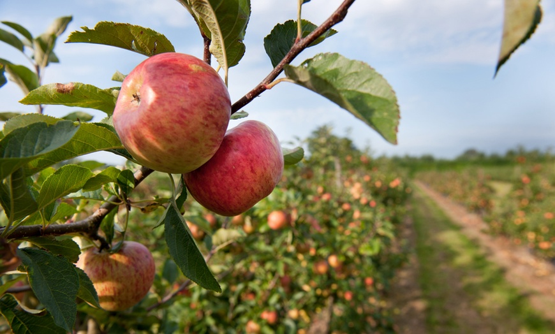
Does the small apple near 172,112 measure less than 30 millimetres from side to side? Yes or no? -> No.
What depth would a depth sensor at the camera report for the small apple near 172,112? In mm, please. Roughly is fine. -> About 244 millimetres.
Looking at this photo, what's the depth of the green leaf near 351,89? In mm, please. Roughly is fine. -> About 217 millimetres.
